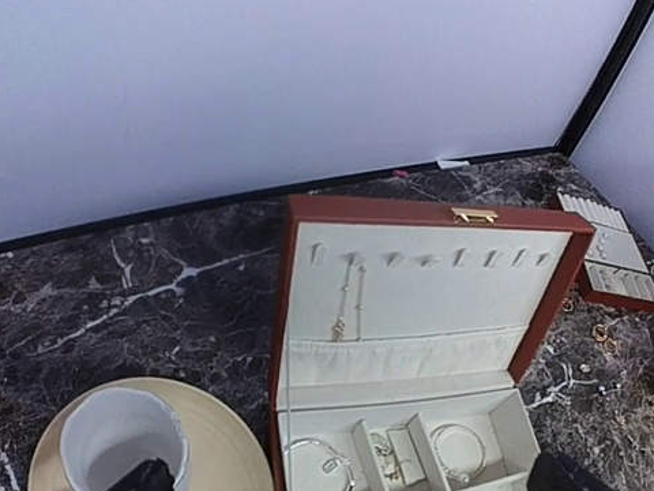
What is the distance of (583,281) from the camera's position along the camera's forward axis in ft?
1.936

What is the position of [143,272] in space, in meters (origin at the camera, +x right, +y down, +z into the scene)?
(-0.196, 0.029, 0.474)

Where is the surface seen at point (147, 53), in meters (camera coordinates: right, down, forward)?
(-0.174, -0.183, 0.403)

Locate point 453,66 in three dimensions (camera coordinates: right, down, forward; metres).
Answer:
(0.174, -0.249, 0.601)

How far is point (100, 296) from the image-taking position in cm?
44.2

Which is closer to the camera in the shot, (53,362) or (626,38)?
(53,362)

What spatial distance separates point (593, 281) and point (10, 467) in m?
0.712

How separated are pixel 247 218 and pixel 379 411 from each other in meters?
0.286

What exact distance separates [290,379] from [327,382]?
0.100 feet

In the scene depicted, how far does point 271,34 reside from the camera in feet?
1.479

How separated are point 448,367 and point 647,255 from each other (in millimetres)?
558

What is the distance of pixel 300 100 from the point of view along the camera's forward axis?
1.749ft

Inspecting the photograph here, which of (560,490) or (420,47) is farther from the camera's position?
(420,47)

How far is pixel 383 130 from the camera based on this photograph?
0.640 metres

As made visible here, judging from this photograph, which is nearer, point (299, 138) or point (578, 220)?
point (578, 220)

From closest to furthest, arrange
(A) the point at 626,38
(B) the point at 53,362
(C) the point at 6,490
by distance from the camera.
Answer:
1. (C) the point at 6,490
2. (B) the point at 53,362
3. (A) the point at 626,38

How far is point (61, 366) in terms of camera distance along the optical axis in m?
0.383

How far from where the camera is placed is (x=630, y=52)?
72.0 cm

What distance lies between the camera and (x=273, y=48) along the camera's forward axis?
18.26 inches

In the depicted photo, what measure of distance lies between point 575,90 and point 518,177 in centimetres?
24.3

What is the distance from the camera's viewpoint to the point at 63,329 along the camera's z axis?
407 mm

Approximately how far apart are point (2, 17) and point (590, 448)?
28.34 inches

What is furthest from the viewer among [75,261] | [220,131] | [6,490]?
[220,131]
